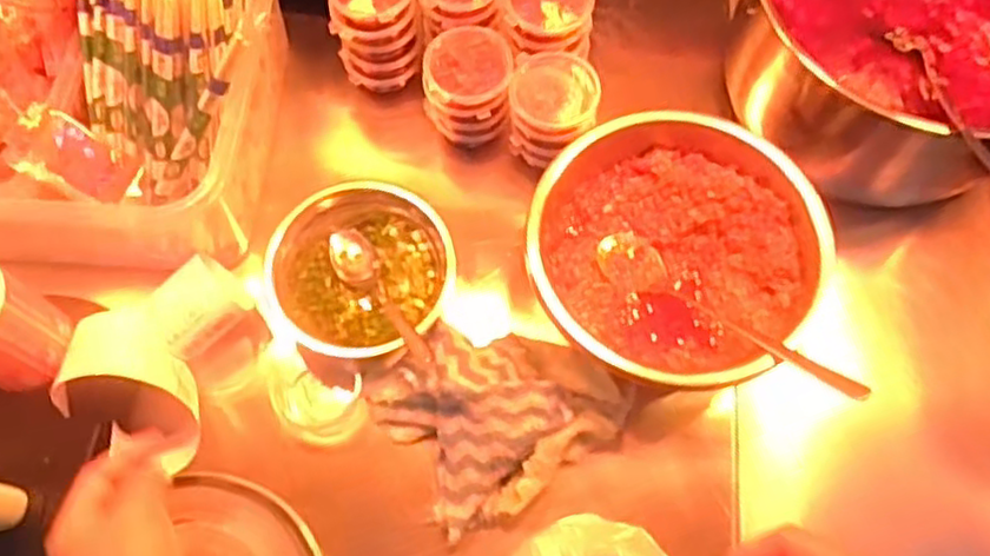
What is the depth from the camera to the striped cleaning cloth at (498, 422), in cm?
56.1
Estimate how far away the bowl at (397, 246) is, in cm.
59.1
